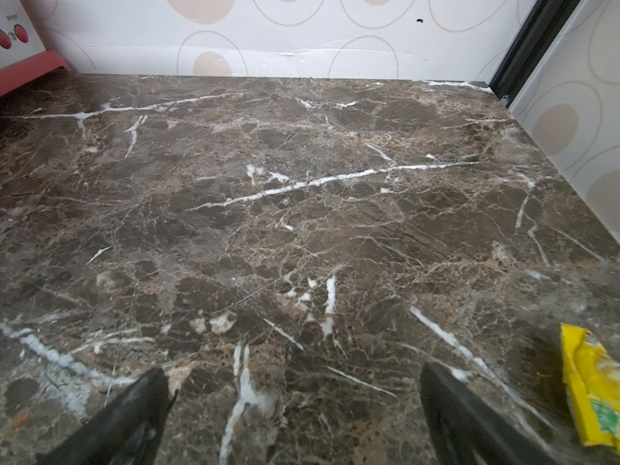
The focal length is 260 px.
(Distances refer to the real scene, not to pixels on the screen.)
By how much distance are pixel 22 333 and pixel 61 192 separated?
11.9 centimetres

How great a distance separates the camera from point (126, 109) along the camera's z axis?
28.9cm

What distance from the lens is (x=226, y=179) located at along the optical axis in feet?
0.771

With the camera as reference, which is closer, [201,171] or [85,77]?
[201,171]

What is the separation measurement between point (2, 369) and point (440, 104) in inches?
17.43

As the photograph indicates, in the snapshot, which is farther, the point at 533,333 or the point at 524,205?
the point at 524,205

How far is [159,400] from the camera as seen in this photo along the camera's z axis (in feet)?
0.286

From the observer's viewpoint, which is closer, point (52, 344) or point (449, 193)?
point (52, 344)

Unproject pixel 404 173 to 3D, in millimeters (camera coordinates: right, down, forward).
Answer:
(89, -52, 253)

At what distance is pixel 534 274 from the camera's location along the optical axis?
0.653 feet

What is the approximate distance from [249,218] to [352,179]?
101 millimetres

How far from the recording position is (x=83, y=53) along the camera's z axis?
351 mm

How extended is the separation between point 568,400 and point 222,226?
23.1 centimetres

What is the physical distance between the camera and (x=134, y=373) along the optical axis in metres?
0.143

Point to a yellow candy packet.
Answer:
[616,402]

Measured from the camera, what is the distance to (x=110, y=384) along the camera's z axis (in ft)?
0.457

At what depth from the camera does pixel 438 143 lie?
28.2 cm

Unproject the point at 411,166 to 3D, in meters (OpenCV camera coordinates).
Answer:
(0.098, -0.060, 0.259)
